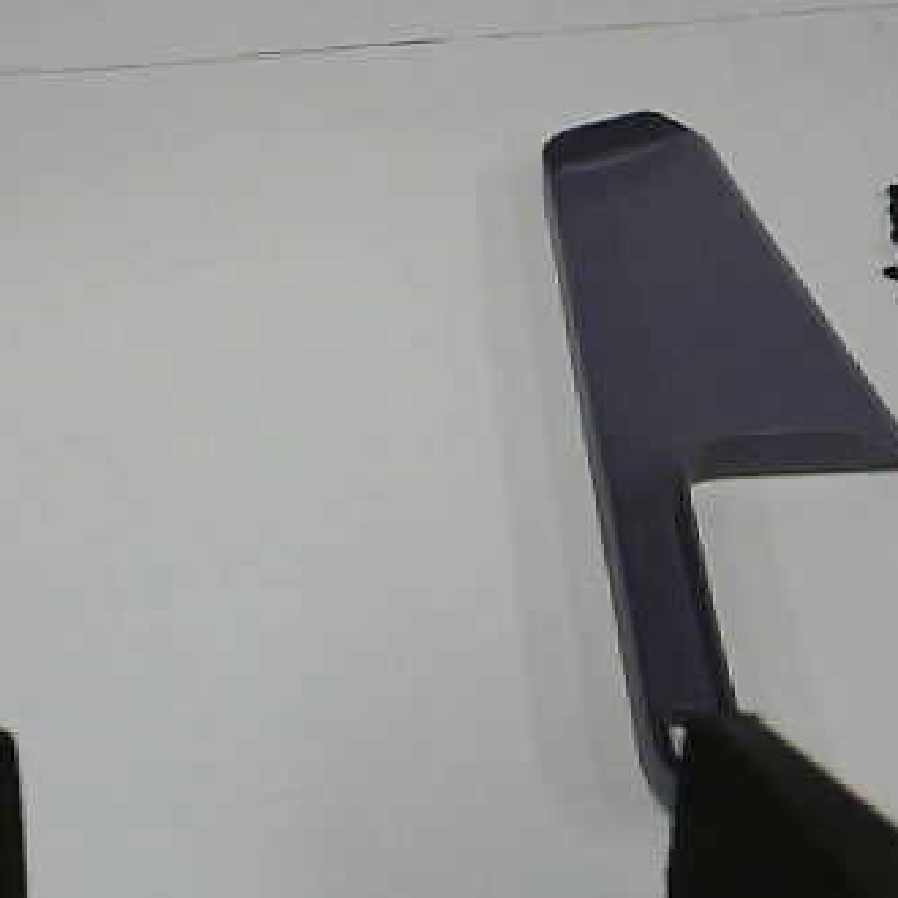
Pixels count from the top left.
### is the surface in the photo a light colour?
yes, it's light

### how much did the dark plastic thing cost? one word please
unknown

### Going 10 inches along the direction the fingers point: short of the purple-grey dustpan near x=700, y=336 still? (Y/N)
Y

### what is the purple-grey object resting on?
it's resting on a plain, pale surface.

